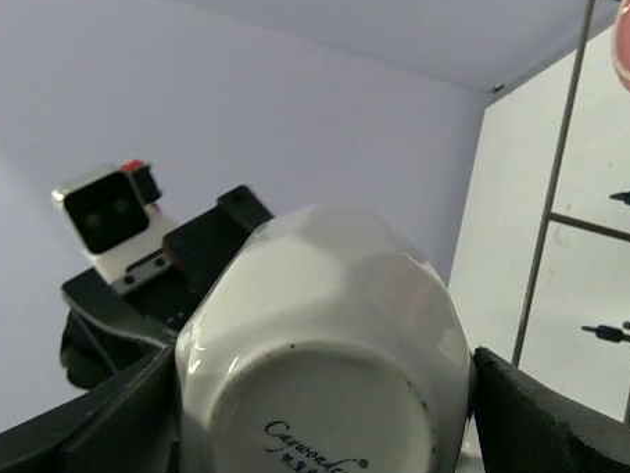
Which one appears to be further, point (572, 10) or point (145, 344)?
point (572, 10)

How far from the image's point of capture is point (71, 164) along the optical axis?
0.867m

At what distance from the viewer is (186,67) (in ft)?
2.934

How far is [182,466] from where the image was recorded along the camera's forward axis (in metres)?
0.111

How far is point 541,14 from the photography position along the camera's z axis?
0.678m

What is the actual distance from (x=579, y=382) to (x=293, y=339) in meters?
0.484

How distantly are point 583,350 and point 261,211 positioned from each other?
367 mm

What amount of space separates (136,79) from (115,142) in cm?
10.4

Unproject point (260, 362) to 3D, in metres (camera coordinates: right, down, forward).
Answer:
(-0.010, 0.024, 0.101)

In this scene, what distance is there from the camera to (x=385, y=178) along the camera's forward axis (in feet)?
3.036

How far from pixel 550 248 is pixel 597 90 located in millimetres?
178

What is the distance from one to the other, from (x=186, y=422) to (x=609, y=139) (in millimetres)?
563

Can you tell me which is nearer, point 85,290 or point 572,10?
point 85,290

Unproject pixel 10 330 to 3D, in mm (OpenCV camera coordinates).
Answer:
(-473, 147, 844)

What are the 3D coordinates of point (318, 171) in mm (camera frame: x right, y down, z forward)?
(6, -106, 913)

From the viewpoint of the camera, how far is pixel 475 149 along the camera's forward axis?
94.8 cm

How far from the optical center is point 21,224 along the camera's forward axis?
33.61 inches

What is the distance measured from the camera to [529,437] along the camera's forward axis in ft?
0.294

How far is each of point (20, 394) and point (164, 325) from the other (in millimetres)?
733

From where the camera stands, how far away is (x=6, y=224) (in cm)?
85.1

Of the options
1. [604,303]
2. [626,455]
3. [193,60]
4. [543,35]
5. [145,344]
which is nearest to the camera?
[626,455]

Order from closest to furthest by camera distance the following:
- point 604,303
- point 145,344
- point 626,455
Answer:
point 626,455
point 145,344
point 604,303

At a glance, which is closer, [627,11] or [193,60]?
[627,11]
